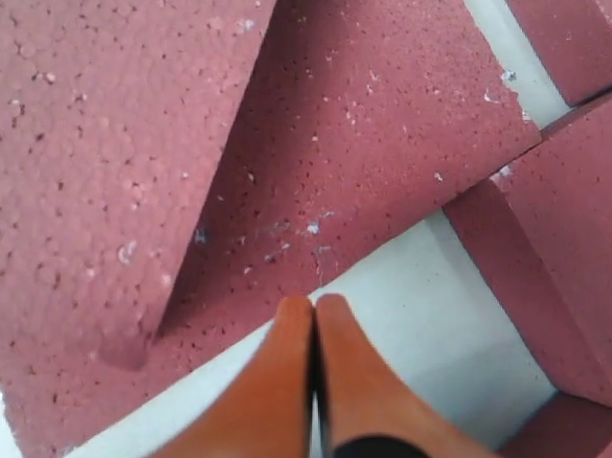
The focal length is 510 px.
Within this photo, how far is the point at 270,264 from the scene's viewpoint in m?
0.186

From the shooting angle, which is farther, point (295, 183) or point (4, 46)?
point (295, 183)

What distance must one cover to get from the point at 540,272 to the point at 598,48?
140 mm

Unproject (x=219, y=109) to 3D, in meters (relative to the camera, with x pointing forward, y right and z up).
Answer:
(0.146, -0.025, 0.034)

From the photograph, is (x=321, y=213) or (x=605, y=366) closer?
(x=321, y=213)

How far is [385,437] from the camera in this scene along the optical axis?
0.066 m

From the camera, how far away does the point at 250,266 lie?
0.604 ft

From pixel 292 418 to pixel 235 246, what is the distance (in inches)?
4.56

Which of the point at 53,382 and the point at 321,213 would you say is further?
the point at 321,213

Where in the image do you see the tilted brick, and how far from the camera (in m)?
[89,127], 0.140 m

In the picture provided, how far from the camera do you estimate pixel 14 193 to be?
0.134 m

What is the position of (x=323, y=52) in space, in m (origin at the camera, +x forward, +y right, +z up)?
(0.207, 0.007, 0.072)

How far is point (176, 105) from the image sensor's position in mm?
145

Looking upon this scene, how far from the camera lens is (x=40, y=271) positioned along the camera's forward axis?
0.133 meters

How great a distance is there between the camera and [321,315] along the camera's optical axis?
0.104m

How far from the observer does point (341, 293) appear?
25.1cm

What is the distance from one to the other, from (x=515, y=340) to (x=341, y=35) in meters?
0.181

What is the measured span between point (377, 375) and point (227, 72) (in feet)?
0.330
